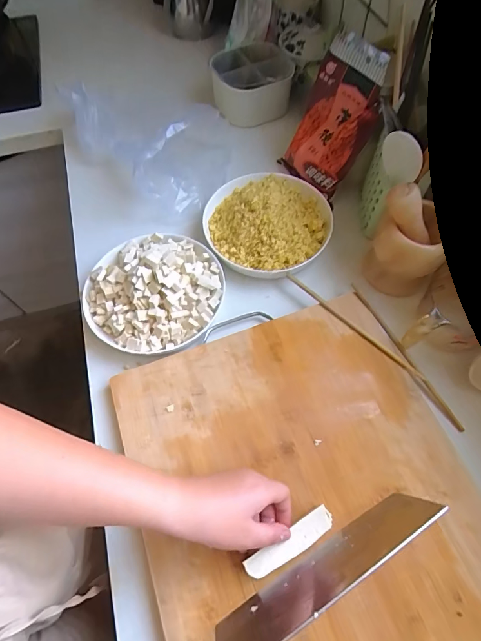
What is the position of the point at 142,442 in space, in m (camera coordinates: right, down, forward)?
(-0.119, 0.148, 0.444)

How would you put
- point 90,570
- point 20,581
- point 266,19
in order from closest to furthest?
point 20,581 < point 90,570 < point 266,19

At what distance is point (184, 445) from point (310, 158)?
48.2cm

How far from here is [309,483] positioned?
0.41 metres

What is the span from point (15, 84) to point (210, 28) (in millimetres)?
453

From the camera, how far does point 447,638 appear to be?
347 mm

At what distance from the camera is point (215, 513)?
1.056ft

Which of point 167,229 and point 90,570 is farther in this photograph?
point 167,229

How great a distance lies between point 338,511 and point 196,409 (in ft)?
0.65

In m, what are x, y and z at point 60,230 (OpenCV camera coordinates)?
(-0.499, -0.250, 1.010)

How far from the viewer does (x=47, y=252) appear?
41.56 inches

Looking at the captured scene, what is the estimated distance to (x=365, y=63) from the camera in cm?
48.9

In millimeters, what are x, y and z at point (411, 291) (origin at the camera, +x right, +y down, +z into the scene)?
(254, -43, 542)

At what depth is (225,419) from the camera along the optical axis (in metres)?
0.45

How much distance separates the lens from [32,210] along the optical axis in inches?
36.06

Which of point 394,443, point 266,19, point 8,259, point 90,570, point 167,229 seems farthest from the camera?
point 8,259

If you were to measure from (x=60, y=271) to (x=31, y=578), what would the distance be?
973mm

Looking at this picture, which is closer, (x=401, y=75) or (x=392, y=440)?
(x=392, y=440)

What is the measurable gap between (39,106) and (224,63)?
1.238ft

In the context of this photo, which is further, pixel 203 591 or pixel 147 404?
pixel 147 404

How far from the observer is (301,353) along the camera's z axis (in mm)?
488

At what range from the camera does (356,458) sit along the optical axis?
42.4cm

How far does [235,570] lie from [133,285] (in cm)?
35.0
